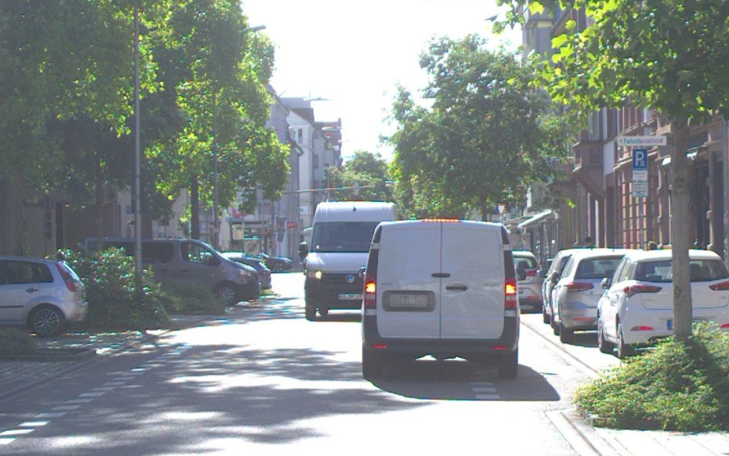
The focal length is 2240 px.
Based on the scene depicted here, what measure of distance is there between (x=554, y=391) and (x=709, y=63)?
7019 mm

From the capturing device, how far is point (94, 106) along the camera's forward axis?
159 feet

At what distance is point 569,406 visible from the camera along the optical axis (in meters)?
22.7

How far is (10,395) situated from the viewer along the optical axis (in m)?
25.1

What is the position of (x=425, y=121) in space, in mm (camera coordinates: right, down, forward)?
(1851, -3185, 67592)

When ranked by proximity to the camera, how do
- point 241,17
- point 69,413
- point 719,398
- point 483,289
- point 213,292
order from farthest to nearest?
point 241,17 > point 213,292 > point 483,289 > point 69,413 > point 719,398

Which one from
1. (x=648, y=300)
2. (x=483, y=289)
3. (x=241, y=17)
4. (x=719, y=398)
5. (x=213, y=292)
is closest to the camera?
(x=719, y=398)

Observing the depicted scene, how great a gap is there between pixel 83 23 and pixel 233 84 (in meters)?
30.0

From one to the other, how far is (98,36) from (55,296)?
4691 millimetres

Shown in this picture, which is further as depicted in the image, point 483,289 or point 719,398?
point 483,289

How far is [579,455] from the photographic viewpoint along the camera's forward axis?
1750 cm

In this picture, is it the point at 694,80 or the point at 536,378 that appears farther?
the point at 536,378

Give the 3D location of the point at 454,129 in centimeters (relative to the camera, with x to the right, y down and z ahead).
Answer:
(272, -296, 6737)

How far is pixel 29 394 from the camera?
1013 inches

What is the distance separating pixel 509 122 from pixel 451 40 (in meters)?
3.53

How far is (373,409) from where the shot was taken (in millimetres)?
22076

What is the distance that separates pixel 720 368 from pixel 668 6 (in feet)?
11.1

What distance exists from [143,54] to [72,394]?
642 inches

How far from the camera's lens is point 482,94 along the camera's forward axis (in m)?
68.3

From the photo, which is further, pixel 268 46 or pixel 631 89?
pixel 268 46

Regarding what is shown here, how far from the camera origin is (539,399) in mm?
23650

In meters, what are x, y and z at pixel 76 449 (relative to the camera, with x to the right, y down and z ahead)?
(-2.34, 1.80, 18.28)

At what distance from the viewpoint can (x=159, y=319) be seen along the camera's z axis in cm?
4407
